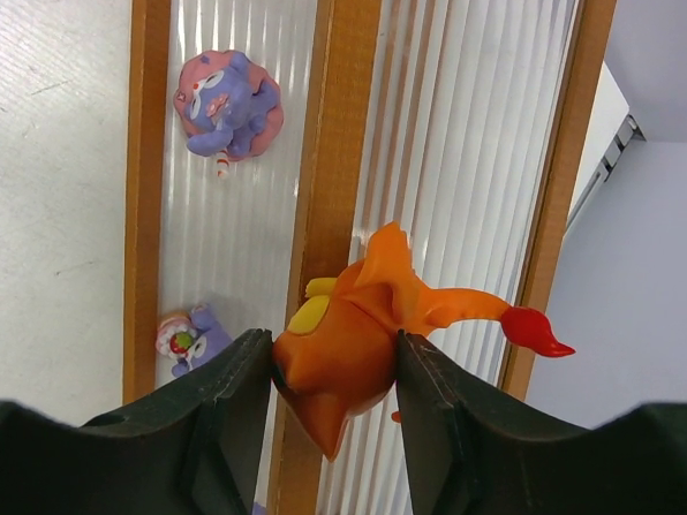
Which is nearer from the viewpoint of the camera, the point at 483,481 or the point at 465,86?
the point at 483,481

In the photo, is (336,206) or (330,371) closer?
(330,371)

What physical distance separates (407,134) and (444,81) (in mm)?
26

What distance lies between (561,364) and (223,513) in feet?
1.645

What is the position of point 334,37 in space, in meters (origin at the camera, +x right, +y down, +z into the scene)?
(-0.003, -0.069, 0.141)

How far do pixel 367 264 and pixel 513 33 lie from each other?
0.123 metres

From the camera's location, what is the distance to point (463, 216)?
197mm

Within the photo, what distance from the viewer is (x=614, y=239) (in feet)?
1.712

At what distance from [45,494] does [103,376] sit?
29.3 cm

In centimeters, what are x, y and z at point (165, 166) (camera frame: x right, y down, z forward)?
(-10.5, -5.4, 26.5)

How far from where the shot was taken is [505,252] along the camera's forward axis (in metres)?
0.217

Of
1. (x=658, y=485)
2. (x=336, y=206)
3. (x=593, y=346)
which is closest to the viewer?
(x=658, y=485)

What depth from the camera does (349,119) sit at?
0.152 m

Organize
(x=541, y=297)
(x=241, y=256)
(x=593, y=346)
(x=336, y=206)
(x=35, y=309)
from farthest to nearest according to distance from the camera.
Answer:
1. (x=593, y=346)
2. (x=241, y=256)
3. (x=35, y=309)
4. (x=541, y=297)
5. (x=336, y=206)

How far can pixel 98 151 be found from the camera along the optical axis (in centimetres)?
25.3

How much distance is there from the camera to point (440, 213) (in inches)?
7.48

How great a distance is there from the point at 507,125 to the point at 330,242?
0.323 ft

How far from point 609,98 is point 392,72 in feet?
1.418

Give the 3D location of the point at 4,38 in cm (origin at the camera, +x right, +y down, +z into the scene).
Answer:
(-16.9, -10.9, 21.9)

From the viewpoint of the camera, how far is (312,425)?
12.6 cm

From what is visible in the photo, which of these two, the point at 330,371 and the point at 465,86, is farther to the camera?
the point at 465,86

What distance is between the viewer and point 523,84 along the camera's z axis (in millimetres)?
194

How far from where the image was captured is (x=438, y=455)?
0.234 ft
